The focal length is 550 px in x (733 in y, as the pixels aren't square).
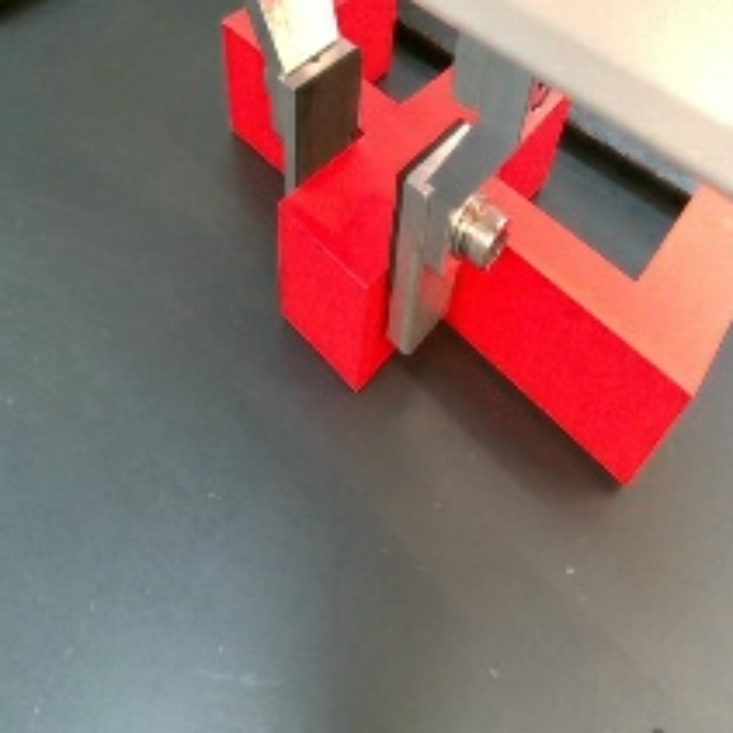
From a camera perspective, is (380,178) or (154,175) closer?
(380,178)

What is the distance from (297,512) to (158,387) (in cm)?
4.6

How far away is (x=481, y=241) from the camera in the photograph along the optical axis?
126 millimetres

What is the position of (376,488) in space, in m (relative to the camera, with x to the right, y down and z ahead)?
(0.002, 0.023, 0.137)

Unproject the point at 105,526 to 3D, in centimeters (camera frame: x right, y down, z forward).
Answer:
(-6.1, 2.8, 12.3)

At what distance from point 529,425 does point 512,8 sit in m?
0.10

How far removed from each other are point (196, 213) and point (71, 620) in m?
0.10

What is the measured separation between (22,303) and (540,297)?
0.474 ft

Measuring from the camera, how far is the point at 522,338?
0.16 meters

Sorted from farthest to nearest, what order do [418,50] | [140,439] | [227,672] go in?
[418,50]
[140,439]
[227,672]

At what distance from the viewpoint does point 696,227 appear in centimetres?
15.7

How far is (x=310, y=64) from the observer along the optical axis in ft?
0.45

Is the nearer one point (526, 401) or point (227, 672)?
point (227, 672)

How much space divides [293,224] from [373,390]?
4.0cm

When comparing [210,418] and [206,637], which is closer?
[206,637]

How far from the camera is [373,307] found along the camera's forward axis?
141mm

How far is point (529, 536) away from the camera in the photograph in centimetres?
13.5

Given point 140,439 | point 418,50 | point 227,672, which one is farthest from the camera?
point 418,50

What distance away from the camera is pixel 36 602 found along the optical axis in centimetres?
11.3

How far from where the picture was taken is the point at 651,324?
0.14m

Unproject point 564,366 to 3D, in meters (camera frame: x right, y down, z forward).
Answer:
(0.053, 0.000, 0.151)

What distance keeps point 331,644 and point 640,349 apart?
0.293 feet

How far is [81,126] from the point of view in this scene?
188mm
